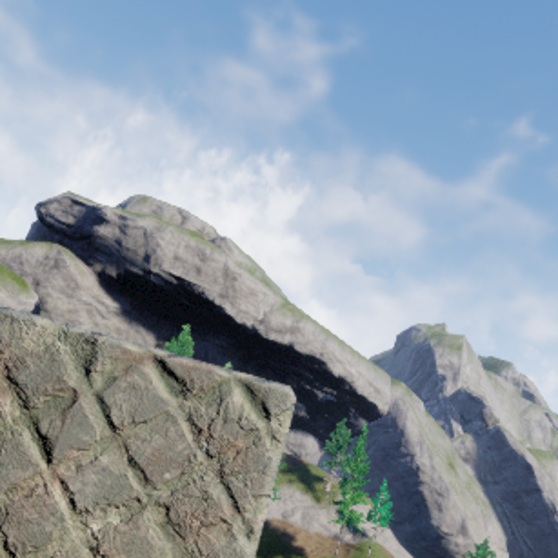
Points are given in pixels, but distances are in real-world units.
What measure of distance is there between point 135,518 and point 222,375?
0.65 metres

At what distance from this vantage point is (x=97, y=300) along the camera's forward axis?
76.4 m

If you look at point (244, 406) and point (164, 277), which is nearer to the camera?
point (244, 406)

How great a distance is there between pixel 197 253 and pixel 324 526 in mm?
39296

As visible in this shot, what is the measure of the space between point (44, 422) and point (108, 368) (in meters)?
0.31

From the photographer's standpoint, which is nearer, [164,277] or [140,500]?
[140,500]

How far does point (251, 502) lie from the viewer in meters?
2.21

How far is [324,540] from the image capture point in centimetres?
6823

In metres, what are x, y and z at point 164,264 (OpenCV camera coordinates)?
(-14.30, -1.21, 76.35)

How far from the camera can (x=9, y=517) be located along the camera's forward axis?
83.8 inches

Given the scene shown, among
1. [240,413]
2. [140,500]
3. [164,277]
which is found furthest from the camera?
[164,277]

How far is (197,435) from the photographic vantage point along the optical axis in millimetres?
2291

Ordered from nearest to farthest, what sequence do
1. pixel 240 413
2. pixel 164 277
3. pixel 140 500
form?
pixel 140 500, pixel 240 413, pixel 164 277

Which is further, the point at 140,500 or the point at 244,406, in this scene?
the point at 244,406

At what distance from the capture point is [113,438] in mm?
2262

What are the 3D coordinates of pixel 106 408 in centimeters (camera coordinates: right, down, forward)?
(-68, 53, 231)

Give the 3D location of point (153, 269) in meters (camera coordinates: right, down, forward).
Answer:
(-15.66, -0.51, 76.22)

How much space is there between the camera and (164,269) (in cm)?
7599

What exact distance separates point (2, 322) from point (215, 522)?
3.81ft

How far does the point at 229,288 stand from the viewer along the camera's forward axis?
79.1 m

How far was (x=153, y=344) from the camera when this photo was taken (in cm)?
7910

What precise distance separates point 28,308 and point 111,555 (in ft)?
153

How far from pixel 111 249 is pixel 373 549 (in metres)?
50.8
